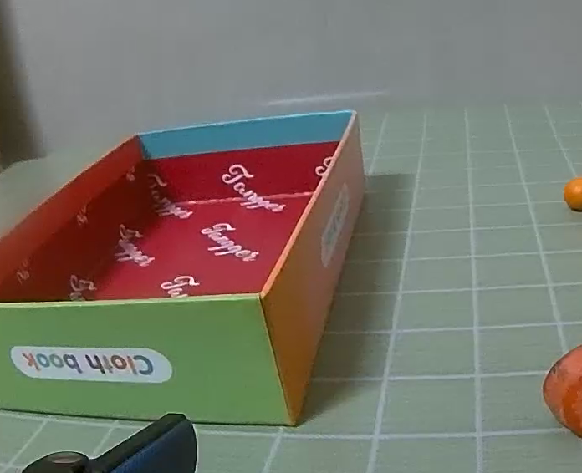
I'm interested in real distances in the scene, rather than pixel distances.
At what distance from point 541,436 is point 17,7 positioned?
79.3cm

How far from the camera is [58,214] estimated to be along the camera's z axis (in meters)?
0.366

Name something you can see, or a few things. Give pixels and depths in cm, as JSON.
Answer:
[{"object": "box", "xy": [136, 352], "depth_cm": 23.3}]

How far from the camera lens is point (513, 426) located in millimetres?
211

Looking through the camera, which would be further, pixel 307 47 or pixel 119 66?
pixel 119 66

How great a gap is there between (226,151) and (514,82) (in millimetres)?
334

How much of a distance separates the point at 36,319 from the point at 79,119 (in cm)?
59.4

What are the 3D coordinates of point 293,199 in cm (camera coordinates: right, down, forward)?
(0.1, -2.6, 44.5)

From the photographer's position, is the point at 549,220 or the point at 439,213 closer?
the point at 549,220

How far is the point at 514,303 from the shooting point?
0.934ft

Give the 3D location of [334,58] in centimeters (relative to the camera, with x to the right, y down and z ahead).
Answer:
(4.3, -19.1, 65.6)

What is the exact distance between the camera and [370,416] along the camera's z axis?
0.765 ft

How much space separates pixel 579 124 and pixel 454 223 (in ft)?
0.747

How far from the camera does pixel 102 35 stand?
717 millimetres

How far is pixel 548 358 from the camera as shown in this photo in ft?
0.791

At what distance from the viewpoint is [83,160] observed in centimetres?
67.3

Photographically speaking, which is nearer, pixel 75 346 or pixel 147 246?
pixel 75 346

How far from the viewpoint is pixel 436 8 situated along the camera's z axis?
603 millimetres
